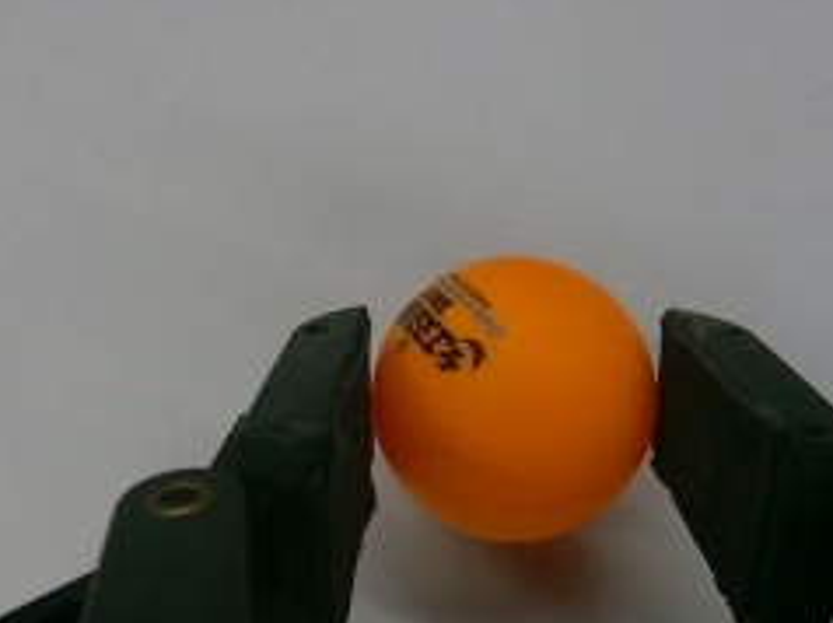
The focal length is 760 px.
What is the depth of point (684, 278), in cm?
15.1
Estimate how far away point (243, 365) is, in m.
0.139
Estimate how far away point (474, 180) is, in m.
0.160
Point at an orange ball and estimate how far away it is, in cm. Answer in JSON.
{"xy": [512, 379], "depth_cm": 8.1}
